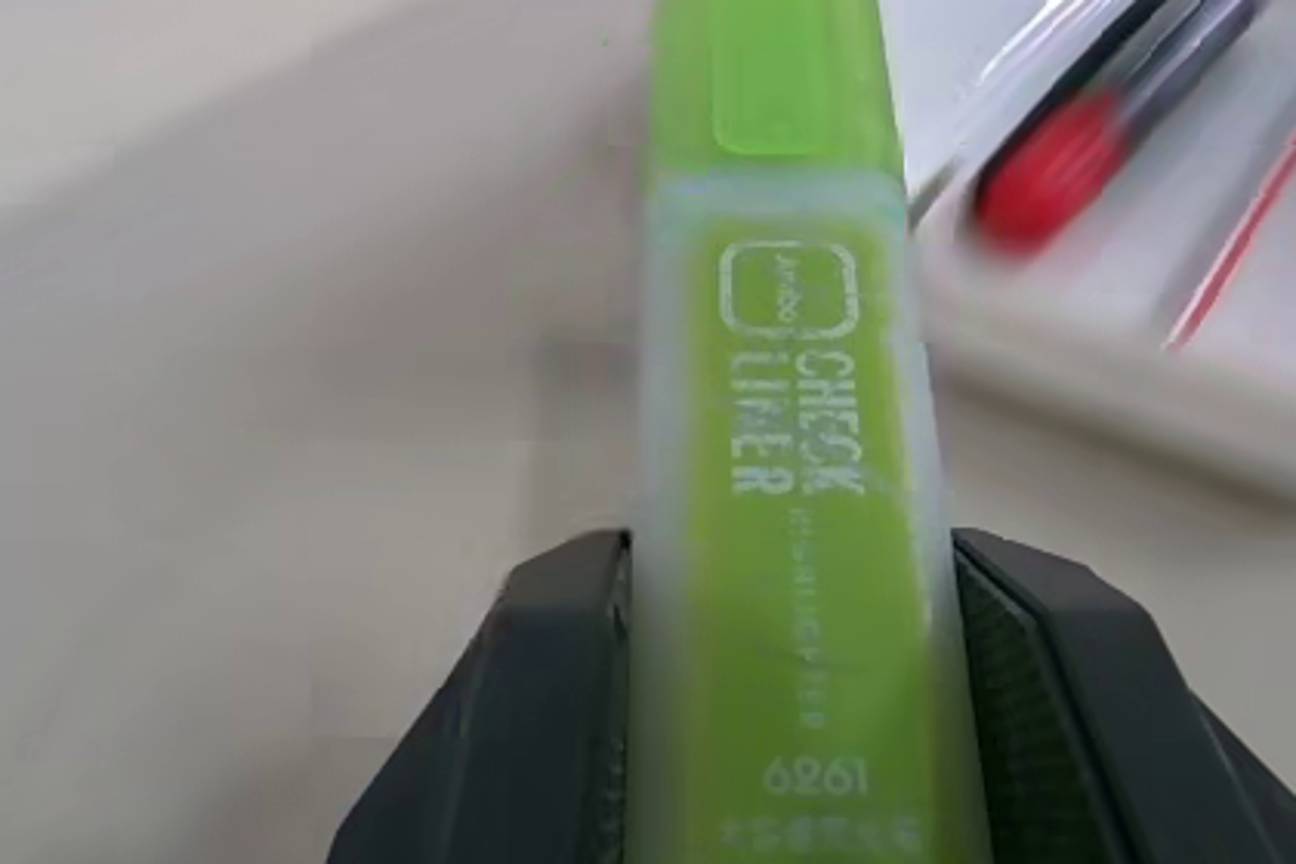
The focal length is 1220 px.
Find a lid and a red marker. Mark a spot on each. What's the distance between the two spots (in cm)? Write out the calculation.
Lid: pixel (763, 35), depth ≈ 12.3 cm
Red marker: pixel (1047, 174), depth ≈ 22.3 cm
Offset in the image plane ≈ 5.8 cm
Depth offset = 22.3 − 12.3 = 10.0 cm
Straight-line distance = √(offset in the image plane² + depth offset²) = √(5.8² + 10.0²) = 11.6 cm
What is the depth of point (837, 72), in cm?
11.9
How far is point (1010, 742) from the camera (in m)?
0.075
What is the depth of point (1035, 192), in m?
0.221
